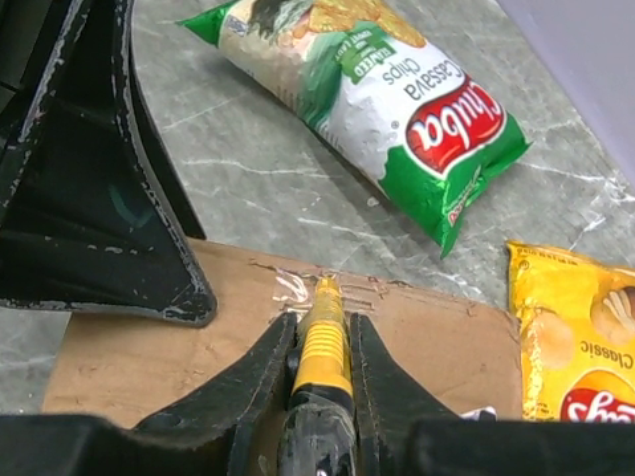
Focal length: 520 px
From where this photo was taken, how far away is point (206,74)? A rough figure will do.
Approximately 46 cm.
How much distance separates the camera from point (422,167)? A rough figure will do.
Approximately 37 cm.
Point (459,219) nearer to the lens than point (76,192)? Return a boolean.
False
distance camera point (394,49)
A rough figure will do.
Approximately 40 cm.
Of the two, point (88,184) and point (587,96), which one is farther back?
Point (587,96).
